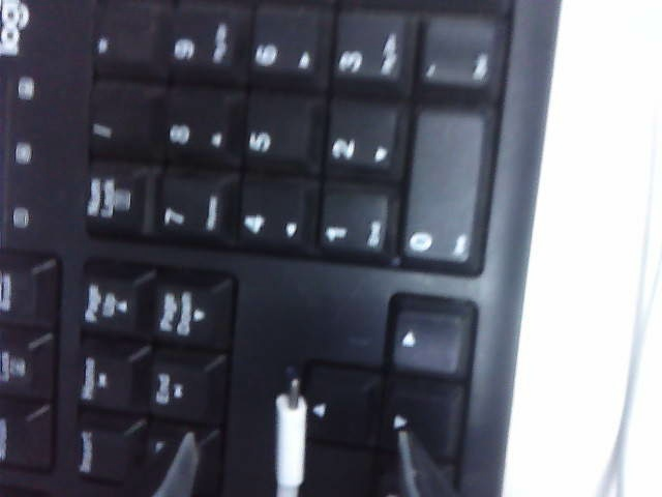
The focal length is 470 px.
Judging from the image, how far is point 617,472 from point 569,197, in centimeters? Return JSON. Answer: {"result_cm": 7.1}
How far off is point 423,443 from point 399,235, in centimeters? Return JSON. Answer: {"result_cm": 4.7}
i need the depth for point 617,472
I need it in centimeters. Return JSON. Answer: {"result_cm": 11.9}
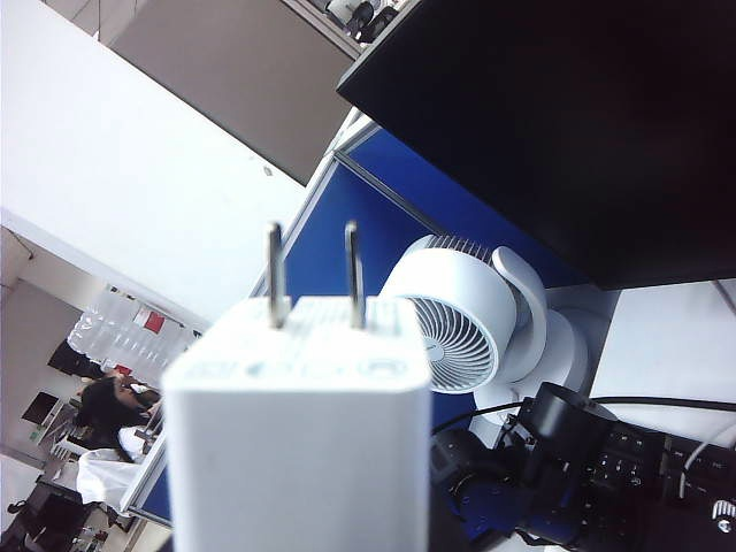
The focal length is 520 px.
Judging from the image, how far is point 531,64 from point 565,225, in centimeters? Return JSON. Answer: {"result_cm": 19.6}
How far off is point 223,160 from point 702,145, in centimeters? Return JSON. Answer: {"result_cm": 174.6}
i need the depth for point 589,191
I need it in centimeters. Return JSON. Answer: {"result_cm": 43.1}
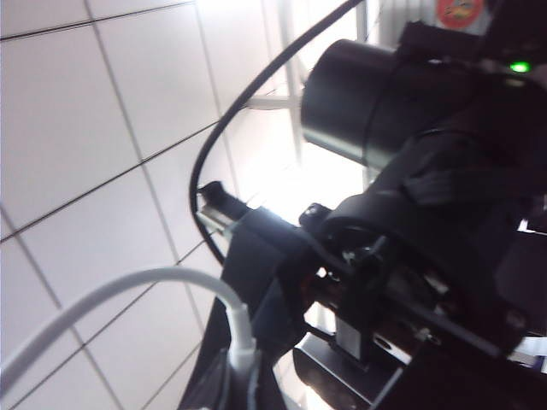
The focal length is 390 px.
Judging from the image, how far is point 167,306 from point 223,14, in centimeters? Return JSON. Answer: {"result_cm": 120.2}
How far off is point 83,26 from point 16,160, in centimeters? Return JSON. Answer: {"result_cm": 41.3}
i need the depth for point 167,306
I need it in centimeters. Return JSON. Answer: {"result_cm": 163.9}
